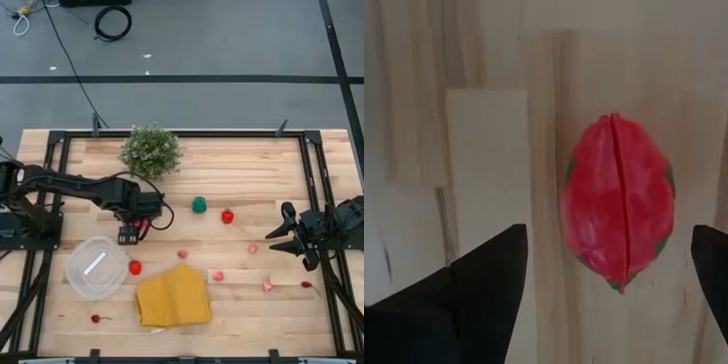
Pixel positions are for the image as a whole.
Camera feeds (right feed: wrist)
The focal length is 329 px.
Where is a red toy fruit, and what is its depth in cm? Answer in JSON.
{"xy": [618, 200], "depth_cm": 11.5}
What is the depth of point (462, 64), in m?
0.15
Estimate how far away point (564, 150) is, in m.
0.16
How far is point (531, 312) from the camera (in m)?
0.19
